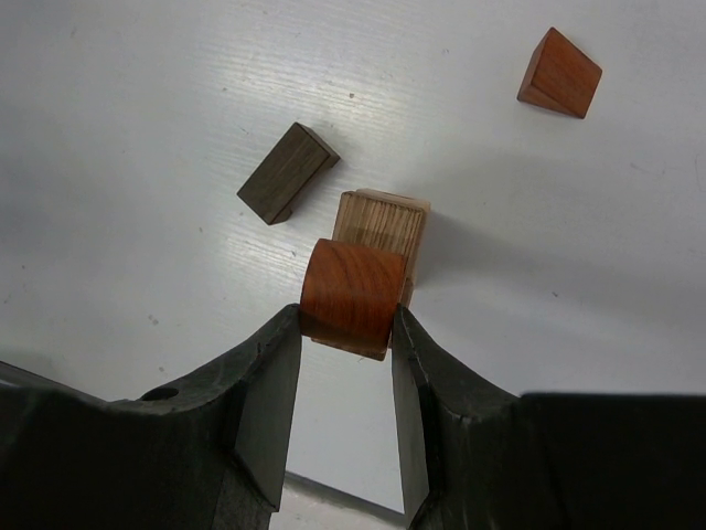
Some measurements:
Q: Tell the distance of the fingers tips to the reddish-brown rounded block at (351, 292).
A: 0.011 m.
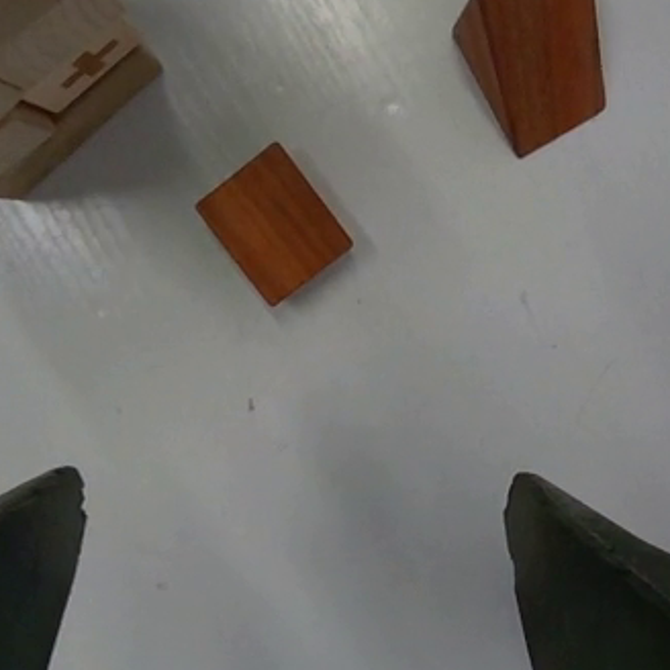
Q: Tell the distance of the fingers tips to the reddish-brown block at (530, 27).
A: 0.136 m.
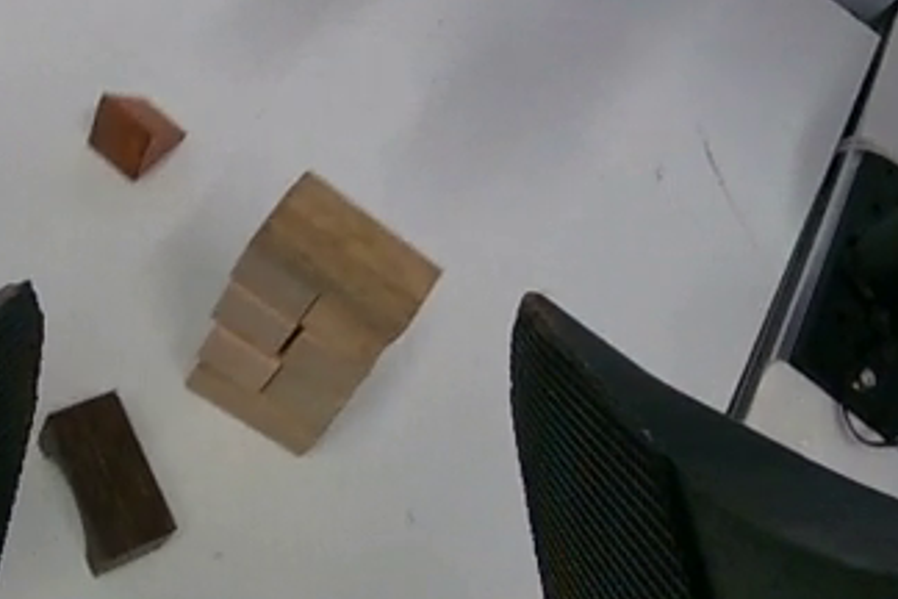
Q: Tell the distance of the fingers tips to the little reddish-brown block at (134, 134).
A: 0.353 m.
